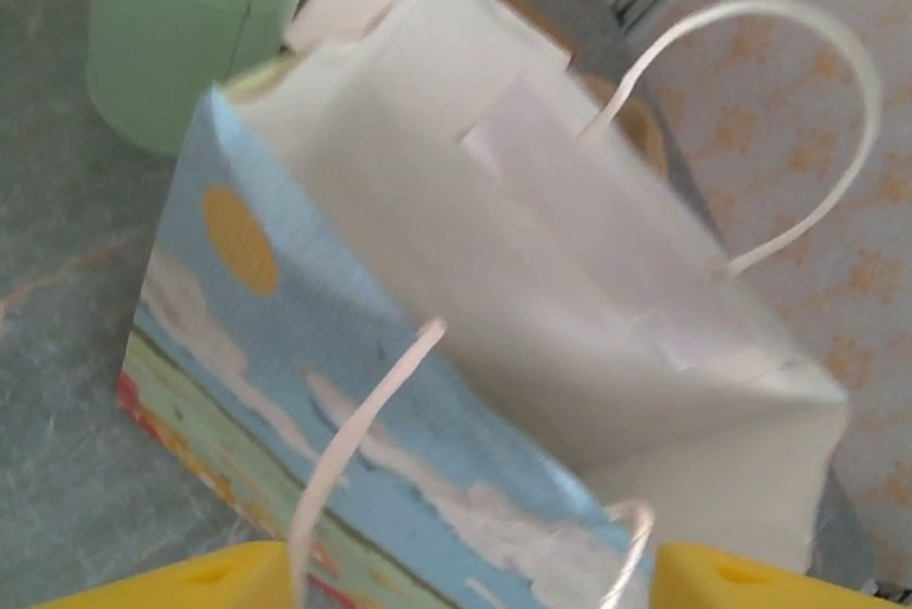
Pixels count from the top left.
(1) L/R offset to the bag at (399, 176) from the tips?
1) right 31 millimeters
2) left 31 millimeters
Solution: 2
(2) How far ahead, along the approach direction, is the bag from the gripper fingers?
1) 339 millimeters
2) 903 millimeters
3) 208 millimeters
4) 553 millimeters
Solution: 3
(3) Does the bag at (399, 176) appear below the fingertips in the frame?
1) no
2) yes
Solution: 1
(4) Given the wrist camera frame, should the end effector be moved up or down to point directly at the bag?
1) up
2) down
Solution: 1
